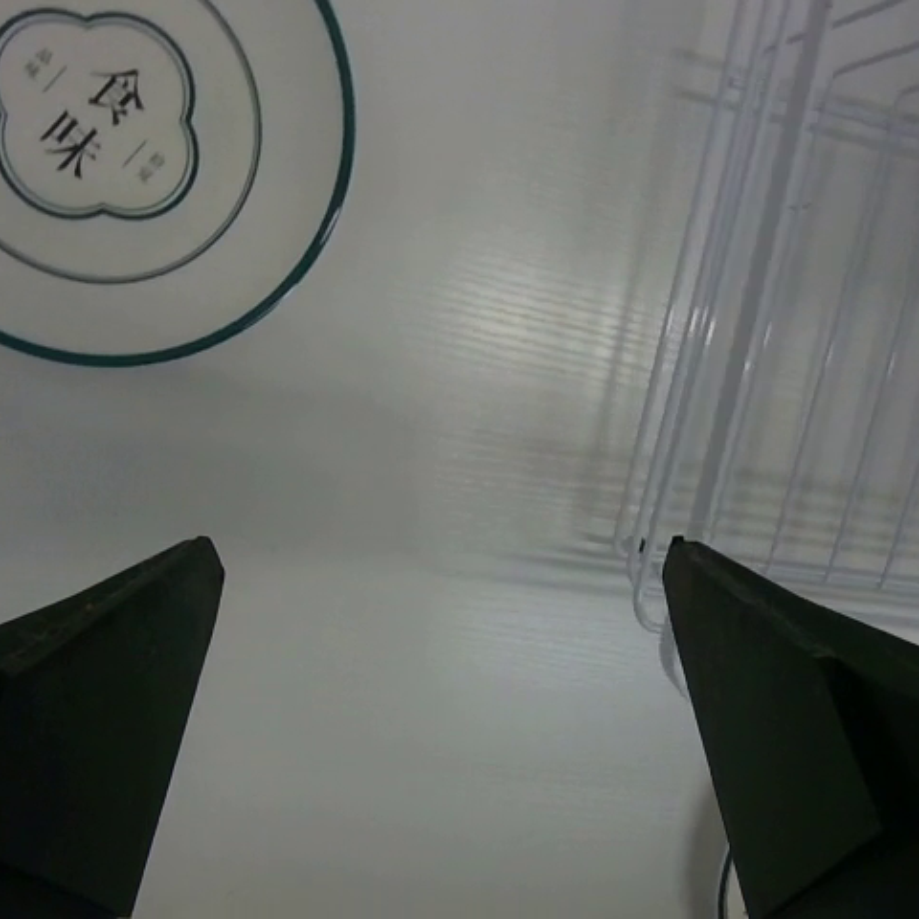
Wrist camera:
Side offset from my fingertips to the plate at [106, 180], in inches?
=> left: 5.1
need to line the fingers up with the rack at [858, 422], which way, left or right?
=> right
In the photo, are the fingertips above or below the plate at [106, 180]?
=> below
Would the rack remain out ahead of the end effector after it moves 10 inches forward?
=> no
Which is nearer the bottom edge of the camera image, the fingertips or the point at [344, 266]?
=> the fingertips
